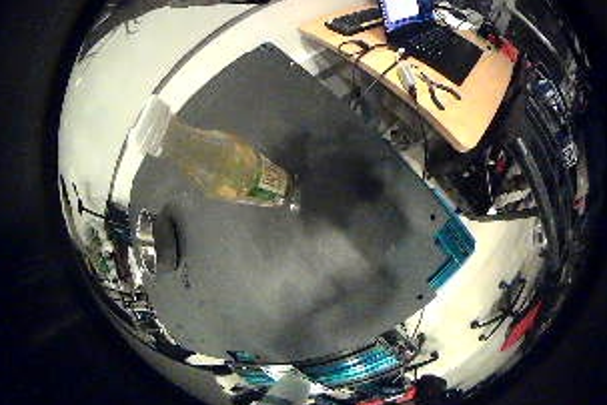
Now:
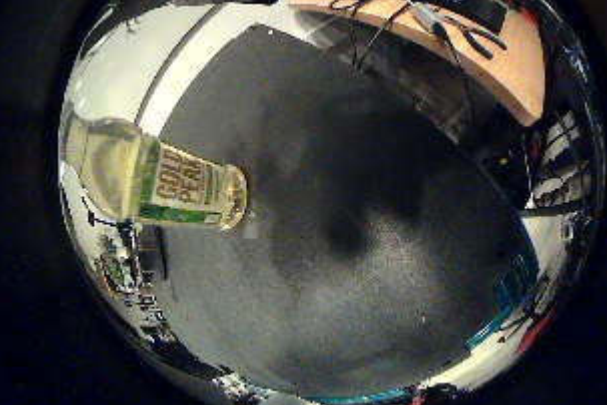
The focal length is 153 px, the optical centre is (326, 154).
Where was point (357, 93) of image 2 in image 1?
[358, 132]
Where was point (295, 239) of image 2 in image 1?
[325, 209]
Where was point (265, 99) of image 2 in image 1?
[297, 125]
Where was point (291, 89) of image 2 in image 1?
[317, 122]
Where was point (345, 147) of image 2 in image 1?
[351, 162]
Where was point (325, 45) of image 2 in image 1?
[322, 66]
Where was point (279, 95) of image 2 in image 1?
[308, 125]
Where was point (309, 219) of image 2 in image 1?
[333, 198]
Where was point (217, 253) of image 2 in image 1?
[262, 228]
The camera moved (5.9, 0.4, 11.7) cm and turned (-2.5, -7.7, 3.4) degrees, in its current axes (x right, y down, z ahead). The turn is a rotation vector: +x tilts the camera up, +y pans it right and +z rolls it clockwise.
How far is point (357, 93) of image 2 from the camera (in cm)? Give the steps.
Match in image 1: (358, 132)
Lens distortion: small
With the camera's turn undone = (358, 132) rotated by (2.5, 7.7, -3.4) degrees = (379, 122)
Parallax in y = 122 − 93 = 29 px
Pixels from centre = 122 − 154 = -32 px
Depth = (focal length × move down − pixels from centre × move ahead) / parallax = (153 × 0.4 − (-32) × 11.7) / 29 = (61.2 − (-374.4)) / 29 = 435.6 / 29 = 15.0 cm
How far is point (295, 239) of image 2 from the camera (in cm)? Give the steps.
Match in image 1: (325, 209)
Lens distortion: too large to triangulate
Estimated depth ≈ 11.5 cm
